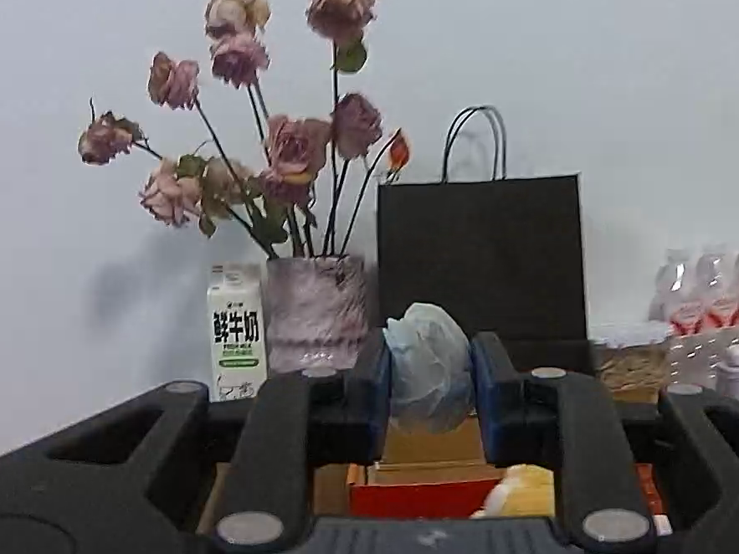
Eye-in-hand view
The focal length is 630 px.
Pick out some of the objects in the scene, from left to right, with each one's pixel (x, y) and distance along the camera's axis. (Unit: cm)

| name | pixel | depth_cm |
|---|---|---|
| pink flower | [109, 135] | 67.9 |
| pink flower | [171, 200] | 64.5 |
| pink flower | [172, 84] | 68.1 |
| milk carton | [237, 330] | 75.9 |
| pink flower | [238, 58] | 62.2 |
| pink flower | [275, 188] | 67.1 |
| pink flower | [296, 149] | 66.7 |
| flower vase | [316, 309] | 73.4 |
| pink flower | [356, 124] | 69.8 |
| black paper bag | [504, 257] | 75.3 |
| plastic water bottle | [675, 302] | 82.1 |

